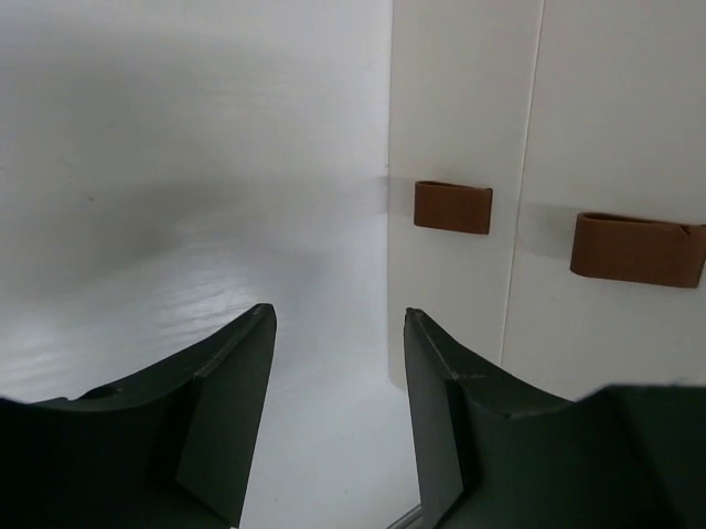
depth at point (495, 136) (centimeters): 17.4
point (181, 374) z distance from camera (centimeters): 8.6
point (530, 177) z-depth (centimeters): 16.7
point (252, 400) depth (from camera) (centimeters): 11.8
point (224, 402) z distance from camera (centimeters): 9.4
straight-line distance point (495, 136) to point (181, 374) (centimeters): 14.7
